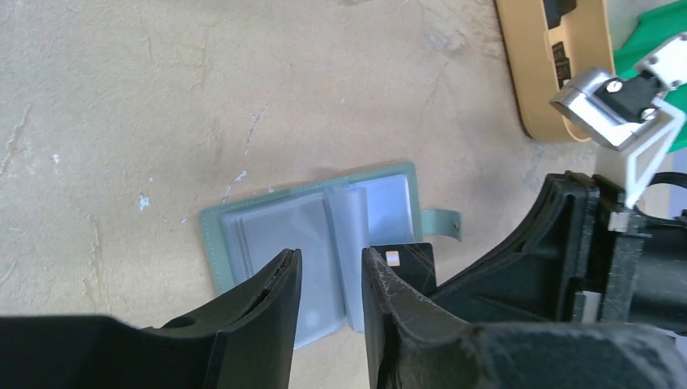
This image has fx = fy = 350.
fingertips to the grey-green bifold card holder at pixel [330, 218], forward component along the gripper's pointing direction only, in cm? Don't use digits.
six centimetres

Does the hand's line of travel pass the grey-green bifold card holder at a distance of 2.6 centimetres or less? Return a boolean.
false

